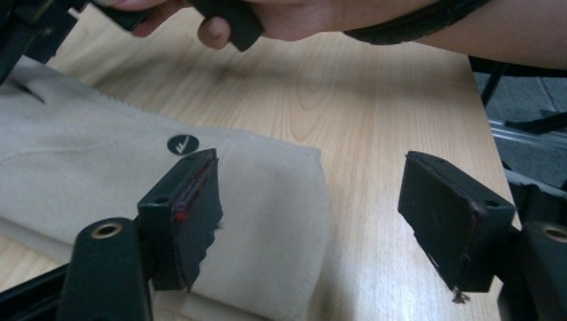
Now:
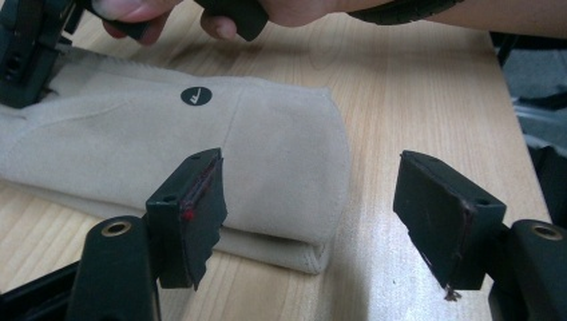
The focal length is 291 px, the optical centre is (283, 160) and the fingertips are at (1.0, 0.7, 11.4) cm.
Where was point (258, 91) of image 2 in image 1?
[246, 145]
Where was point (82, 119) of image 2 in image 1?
[64, 153]
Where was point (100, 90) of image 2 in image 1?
[86, 124]
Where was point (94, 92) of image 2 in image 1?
[79, 126]
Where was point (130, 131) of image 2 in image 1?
[111, 173]
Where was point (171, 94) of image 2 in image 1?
[158, 140]
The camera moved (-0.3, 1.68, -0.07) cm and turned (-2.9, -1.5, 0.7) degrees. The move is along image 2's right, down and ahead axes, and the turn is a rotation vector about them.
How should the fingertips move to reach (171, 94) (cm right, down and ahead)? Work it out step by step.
Same point in image 1: (158, 140)
Lens distortion: small
With the camera's turn undone = (158, 140) rotated by (2.9, 1.5, -0.7) degrees = (166, 127)
Parallax in y = 127 − 94 = 33 px
Pixels from centre = 127 − 160 = -33 px
Depth = (focal length × move down − pixels from centre × move ahead) / parallax = (291 × 1.68 − (-33) × (-0.07)) / 33 = (488.88 − 2.31) / 33 = 486.57 / 33 = 14.7 cm
Right of the camera = (x − centre x) × depth / focal length = (171 − 283) × 14.7 / 291 = -5.7 cm
Down from the camera = (y − centre y) × depth / focal length = (94 − 160) × 14.7 / 291 = -3.3 cm
From the fingertips = (right, down, depth) − fingertips = (-5.7, -3.3, 14.7) − (1.0, 0.7, 11.4) = (-6.7, -4.0, 3.3) cm
Would closing now pinch that exact spot? no
